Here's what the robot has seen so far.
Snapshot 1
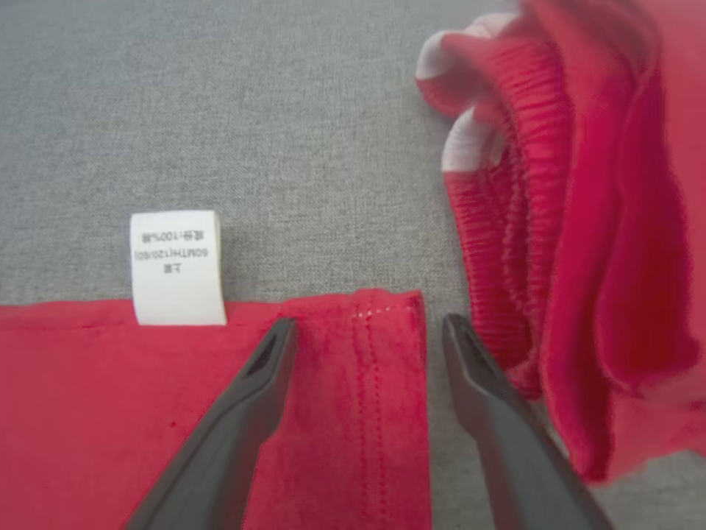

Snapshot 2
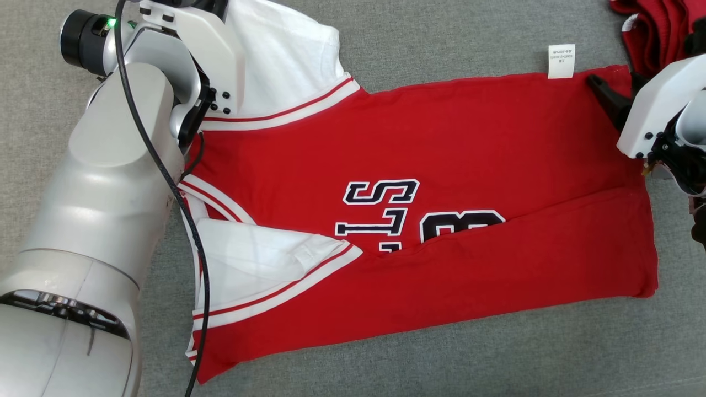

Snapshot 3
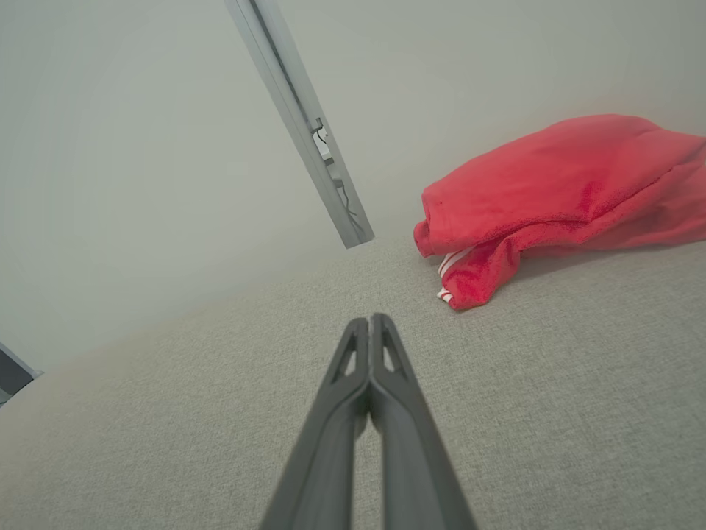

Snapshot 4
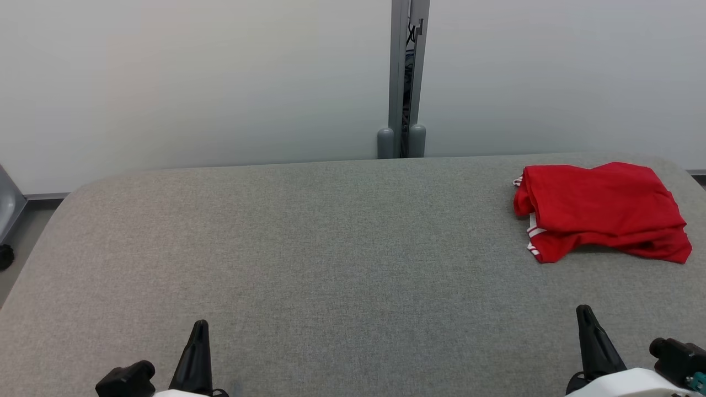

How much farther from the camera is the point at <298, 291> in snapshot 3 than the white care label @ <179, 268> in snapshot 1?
30.4 cm.
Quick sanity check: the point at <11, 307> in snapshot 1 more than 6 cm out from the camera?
Yes.
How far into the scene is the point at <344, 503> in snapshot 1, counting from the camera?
10.5 cm.
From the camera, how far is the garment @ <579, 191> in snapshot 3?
26.4 cm.
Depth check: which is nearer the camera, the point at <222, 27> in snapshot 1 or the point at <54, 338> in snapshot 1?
The point at <54, 338> in snapshot 1.
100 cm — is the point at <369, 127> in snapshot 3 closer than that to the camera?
Yes.
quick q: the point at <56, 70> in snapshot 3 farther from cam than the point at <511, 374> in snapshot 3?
Yes.
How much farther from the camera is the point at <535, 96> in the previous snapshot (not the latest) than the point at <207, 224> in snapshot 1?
49.5 cm.
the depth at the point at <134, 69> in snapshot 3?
60.9 cm.
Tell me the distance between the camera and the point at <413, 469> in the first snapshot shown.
10.5 cm.
